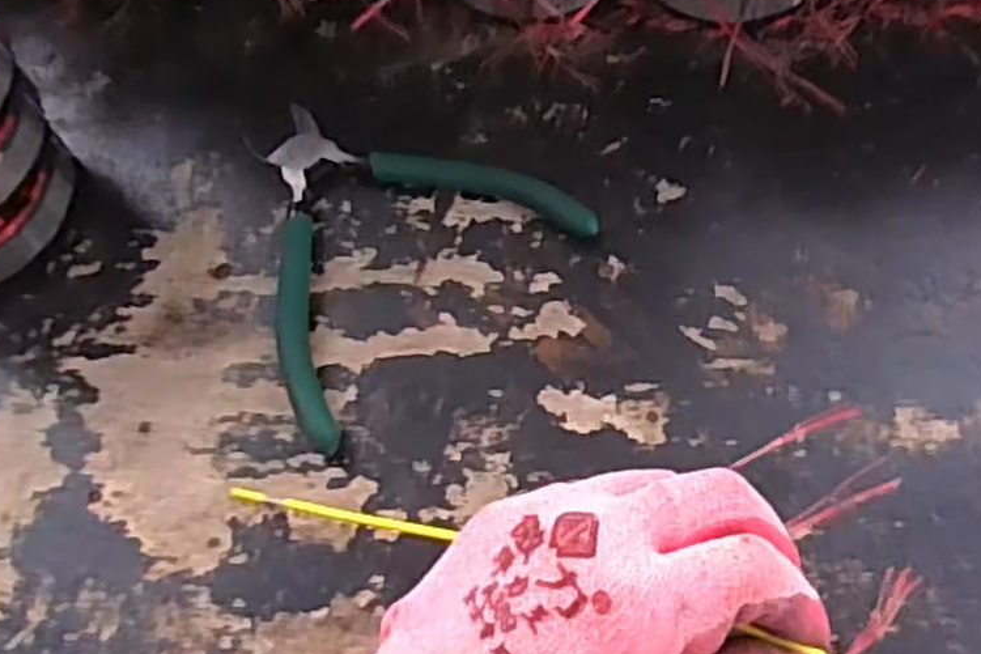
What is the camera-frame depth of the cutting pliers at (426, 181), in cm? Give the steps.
Opposite edges: (313, 116), (313, 450)
Real span across the view ≈ 13.3 cm
Span in pixels = 450 − 116 = 334 px
Focal length ≈ 950 px
Distance = focal length × real span / span in pixels = 950 × 13.3 / 334 = 37.8 cm
